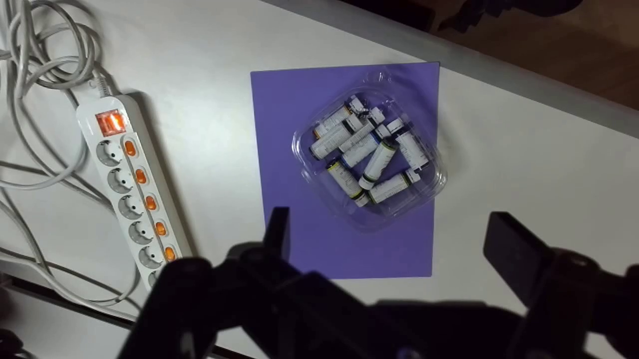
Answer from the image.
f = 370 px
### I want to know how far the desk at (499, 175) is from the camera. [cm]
53.1 centimetres

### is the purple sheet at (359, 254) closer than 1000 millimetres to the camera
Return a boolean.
true

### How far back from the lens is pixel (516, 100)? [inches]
19.7 inches

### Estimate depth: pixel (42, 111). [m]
0.549 metres

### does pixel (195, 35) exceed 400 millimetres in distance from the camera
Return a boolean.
true

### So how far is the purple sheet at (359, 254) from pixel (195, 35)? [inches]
15.7 inches

